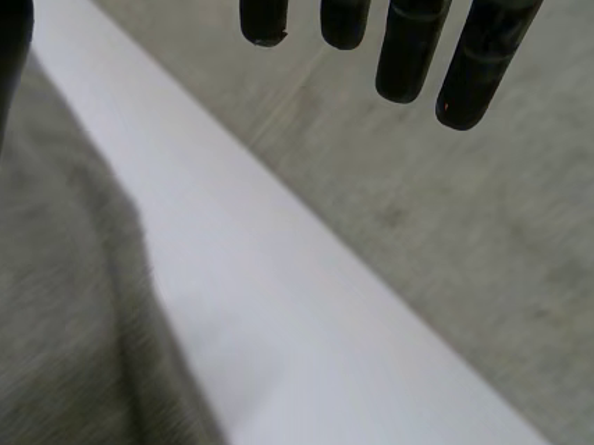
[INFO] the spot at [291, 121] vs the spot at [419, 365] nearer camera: spot at [419, 365]
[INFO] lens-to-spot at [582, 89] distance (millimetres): 613
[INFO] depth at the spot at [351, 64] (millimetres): 696
